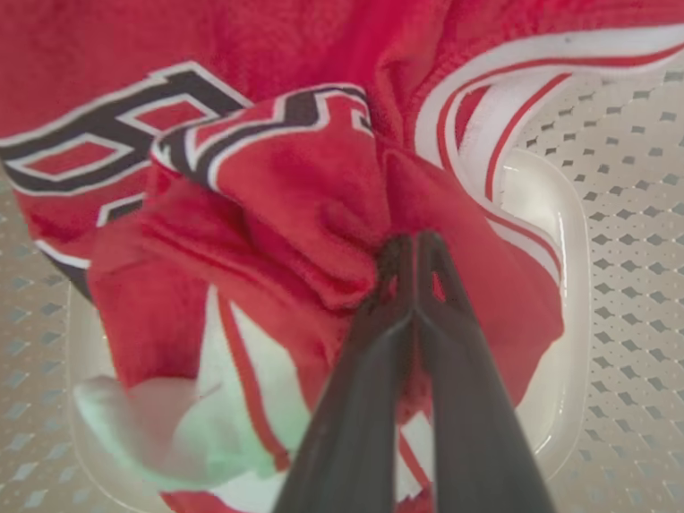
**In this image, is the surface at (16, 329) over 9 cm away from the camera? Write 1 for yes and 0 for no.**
1

